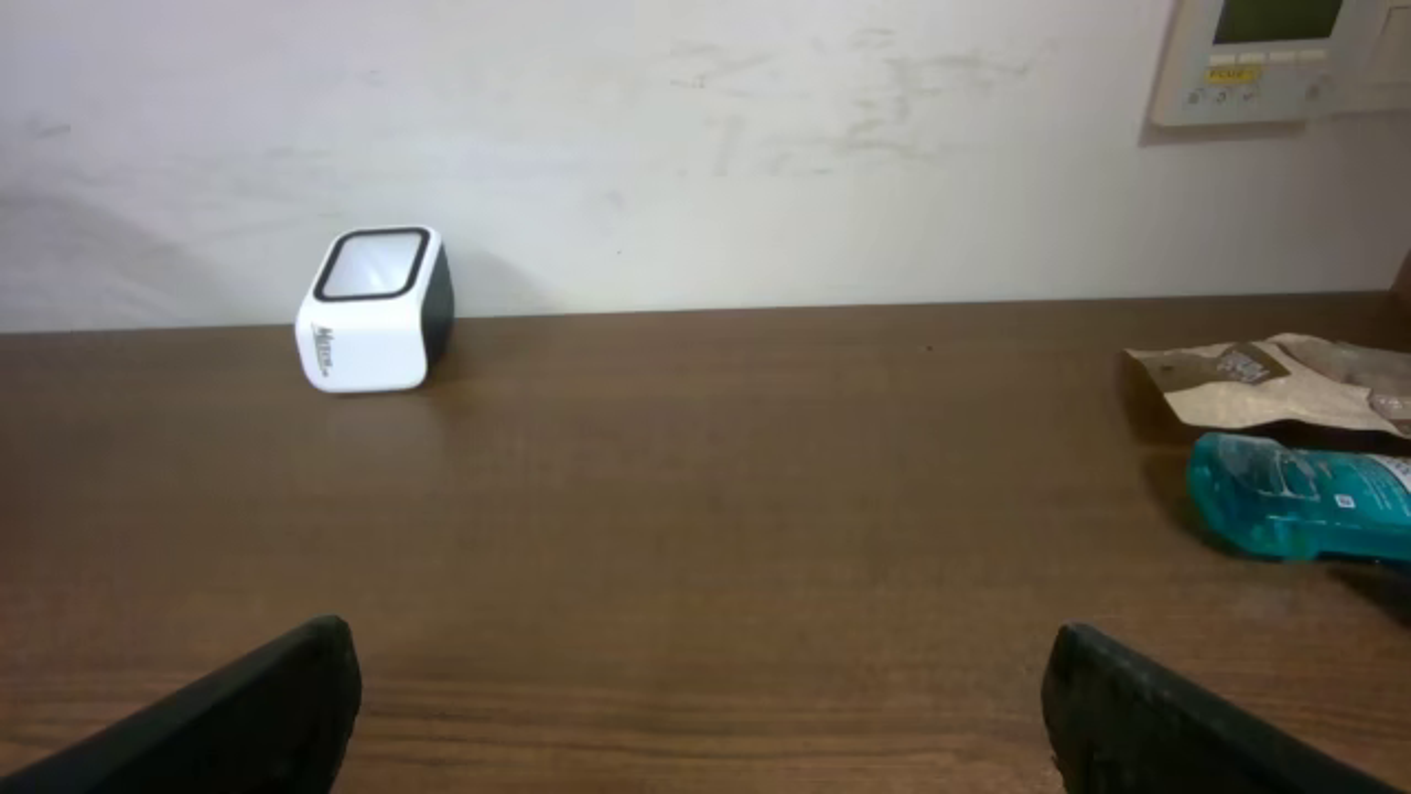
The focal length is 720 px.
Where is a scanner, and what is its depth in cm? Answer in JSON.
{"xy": [371, 312], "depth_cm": 50.0}
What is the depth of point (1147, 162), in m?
0.56
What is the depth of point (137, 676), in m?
0.31
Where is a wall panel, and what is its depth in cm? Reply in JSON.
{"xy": [1279, 56], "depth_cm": 51.6}
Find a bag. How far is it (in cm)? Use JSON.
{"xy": [1268, 382], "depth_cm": 40.6}
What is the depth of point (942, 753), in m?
0.26
